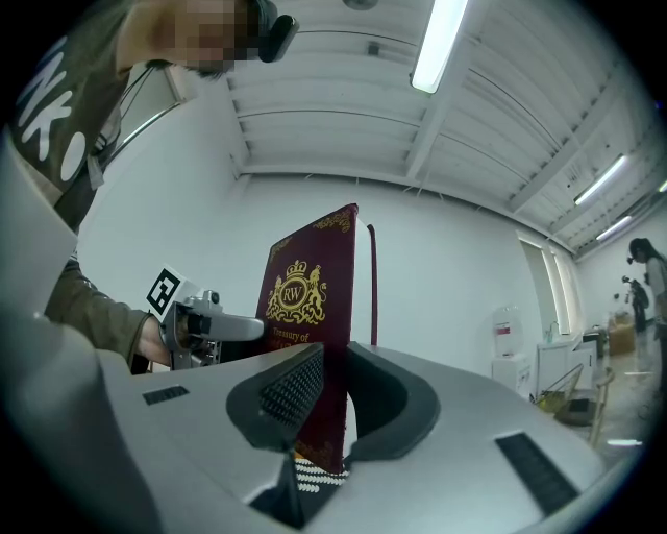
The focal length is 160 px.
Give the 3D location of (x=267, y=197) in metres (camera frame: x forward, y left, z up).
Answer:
(1.522, 0.718, 0.731)

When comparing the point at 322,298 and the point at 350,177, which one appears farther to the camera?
the point at 350,177

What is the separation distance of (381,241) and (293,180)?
119.7 cm

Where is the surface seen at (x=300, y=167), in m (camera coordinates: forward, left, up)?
(1.488, 0.361, 1.049)

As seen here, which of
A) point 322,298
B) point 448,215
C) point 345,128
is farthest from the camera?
point 448,215

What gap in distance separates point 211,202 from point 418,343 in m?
2.16

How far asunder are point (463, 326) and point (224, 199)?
2622 mm

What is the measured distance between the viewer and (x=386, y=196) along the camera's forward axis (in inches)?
63.61

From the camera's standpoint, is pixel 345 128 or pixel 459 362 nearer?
pixel 459 362

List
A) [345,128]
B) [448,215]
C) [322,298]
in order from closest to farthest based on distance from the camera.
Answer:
[322,298], [345,128], [448,215]

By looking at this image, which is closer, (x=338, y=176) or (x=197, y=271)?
(x=197, y=271)

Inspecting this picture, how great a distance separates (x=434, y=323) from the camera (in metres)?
1.11

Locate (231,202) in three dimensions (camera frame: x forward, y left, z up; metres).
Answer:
(1.429, 1.090, 0.673)

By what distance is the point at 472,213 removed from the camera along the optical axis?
1.65 meters

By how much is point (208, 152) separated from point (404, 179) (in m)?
1.92

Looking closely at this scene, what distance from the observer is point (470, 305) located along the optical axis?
3.876ft

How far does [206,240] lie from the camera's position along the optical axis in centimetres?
125.0

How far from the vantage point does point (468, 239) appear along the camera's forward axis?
4.825ft

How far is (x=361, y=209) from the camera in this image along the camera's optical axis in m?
1.52

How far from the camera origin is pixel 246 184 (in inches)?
60.48

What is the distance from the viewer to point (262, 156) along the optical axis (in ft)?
4.95

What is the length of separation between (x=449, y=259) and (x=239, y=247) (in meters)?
2.00

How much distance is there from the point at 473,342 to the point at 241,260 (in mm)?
2174
